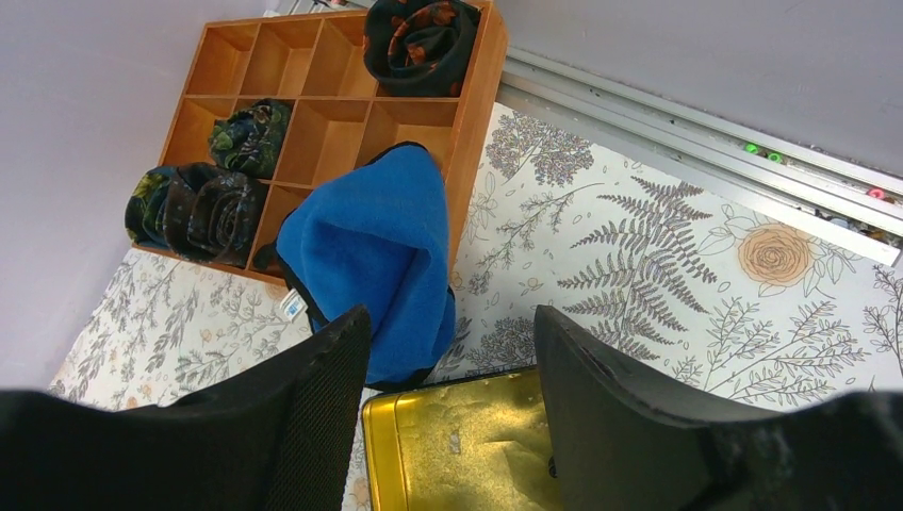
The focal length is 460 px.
In the real world, how wide is the blue cloth located at x=362, y=240? 0.101 meters.
What depth does the camera see the wooden tray located at x=290, y=58 at? 0.501 meters.
If you stretched a string from the blue cloth located at x=362, y=240 straight to the wooden tray located at x=290, y=58, how long would it be? 0.311 meters.
What's the camera depth reading for the blue cloth located at x=362, y=240? 0.304 meters.
